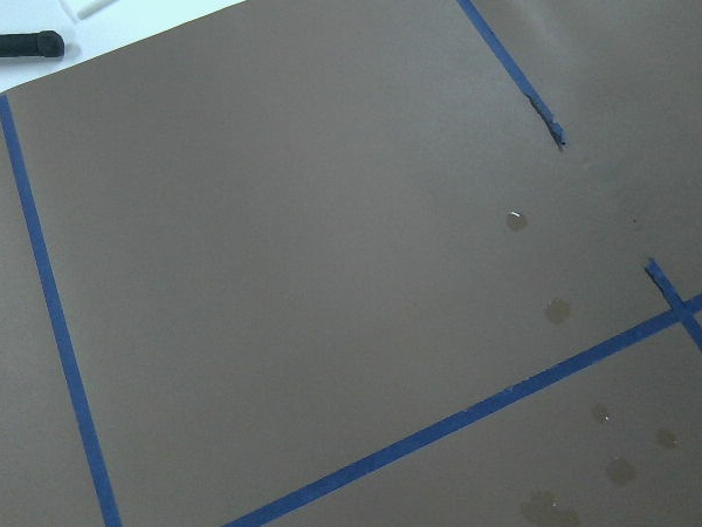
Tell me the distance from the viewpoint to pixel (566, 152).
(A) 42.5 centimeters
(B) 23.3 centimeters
A
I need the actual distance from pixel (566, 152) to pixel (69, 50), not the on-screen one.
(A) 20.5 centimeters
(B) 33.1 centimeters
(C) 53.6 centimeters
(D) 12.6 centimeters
C
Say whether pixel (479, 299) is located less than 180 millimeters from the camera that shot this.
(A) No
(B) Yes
A
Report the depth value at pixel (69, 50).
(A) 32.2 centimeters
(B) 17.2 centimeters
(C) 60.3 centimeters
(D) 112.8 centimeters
C
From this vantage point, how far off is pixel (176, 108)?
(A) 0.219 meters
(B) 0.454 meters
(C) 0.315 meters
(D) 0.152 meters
B
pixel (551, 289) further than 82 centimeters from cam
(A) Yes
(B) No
B
